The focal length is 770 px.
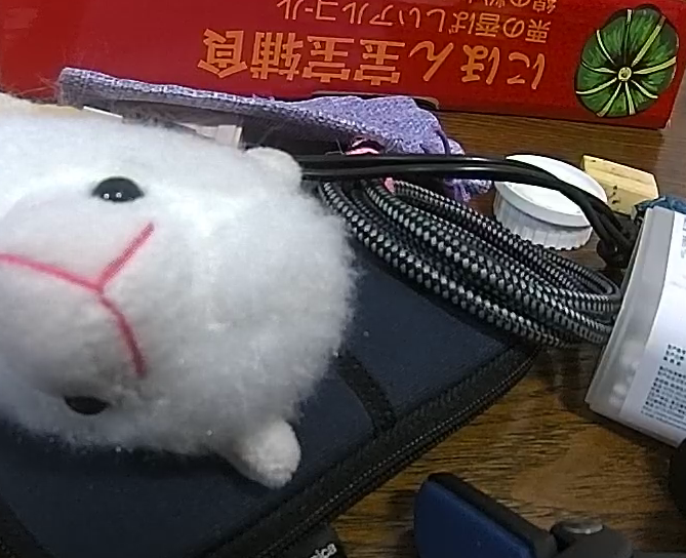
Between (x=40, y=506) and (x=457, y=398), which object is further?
(x=457, y=398)

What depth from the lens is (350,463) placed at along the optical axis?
0.465ft

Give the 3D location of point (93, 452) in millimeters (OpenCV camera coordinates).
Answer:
(-42, 30, 125)

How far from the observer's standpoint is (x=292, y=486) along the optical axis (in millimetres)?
132

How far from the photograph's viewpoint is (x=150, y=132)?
11.0 cm

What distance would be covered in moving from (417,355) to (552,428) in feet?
0.168

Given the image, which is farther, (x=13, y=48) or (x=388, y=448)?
(x=13, y=48)

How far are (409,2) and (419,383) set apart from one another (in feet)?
0.630

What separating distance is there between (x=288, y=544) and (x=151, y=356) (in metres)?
0.064

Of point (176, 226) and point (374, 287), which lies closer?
point (176, 226)

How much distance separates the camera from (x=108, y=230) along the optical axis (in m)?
0.086

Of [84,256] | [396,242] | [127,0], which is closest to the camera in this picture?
[84,256]

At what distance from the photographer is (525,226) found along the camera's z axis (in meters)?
0.253

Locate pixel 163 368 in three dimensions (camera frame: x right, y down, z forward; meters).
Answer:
(-0.021, 0.011, 0.090)

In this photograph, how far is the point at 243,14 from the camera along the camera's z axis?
0.286m

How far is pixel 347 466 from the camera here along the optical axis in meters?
0.141

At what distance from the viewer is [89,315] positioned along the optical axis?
0.083 m

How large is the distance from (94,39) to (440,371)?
0.201 m

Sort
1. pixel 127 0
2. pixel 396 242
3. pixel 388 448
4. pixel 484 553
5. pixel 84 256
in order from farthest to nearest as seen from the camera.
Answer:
pixel 127 0 > pixel 396 242 > pixel 388 448 > pixel 484 553 > pixel 84 256

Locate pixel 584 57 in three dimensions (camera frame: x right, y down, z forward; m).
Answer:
(0.114, -0.099, 0.328)

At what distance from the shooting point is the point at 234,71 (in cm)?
30.1

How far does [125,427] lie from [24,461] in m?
0.038

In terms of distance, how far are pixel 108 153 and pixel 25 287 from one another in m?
0.026
